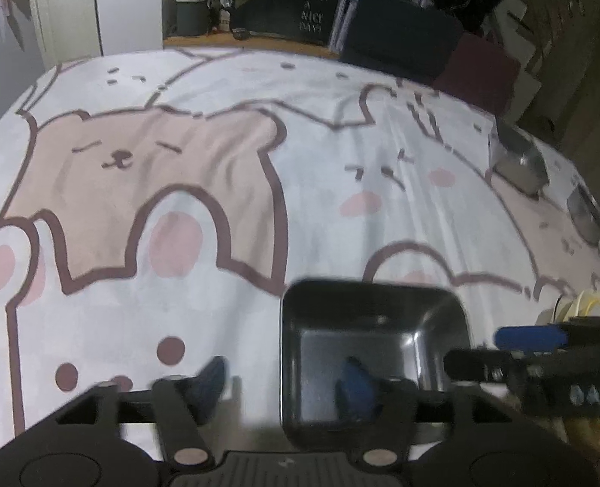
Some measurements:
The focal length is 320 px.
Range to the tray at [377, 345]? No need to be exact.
0.22m
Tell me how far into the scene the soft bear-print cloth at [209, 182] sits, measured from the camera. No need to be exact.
0.29m
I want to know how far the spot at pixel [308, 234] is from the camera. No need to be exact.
0.27m
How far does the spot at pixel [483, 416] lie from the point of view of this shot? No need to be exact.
0.07m
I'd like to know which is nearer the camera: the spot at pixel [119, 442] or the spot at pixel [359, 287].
the spot at pixel [119, 442]
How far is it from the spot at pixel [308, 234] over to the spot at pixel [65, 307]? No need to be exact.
0.21m
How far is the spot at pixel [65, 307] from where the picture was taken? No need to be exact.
0.19m
